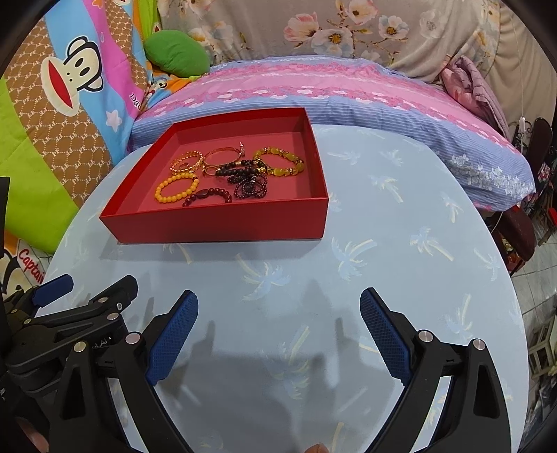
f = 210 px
nearer to lens (the pink-and-blue pillow seen at (331, 91) / the shallow red box seen at (216, 223))	The shallow red box.
pixel (291, 350) or the round pale-blue table seen at (400, 244) in front	Pixel (291, 350).
depth at pixel (121, 106)	14 inches.
pixel (345, 163) compared to pixel (324, 352), nearer	Pixel (324, 352).
